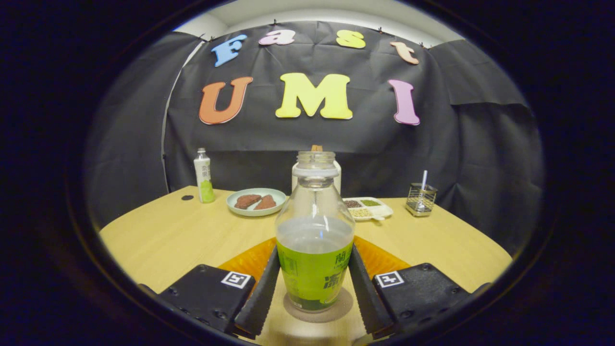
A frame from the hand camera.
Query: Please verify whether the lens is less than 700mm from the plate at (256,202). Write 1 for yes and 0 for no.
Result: 1
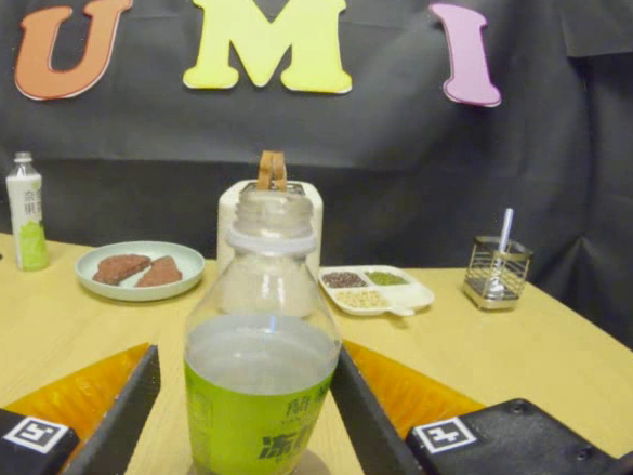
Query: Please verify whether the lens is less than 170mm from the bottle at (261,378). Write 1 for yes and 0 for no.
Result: 1
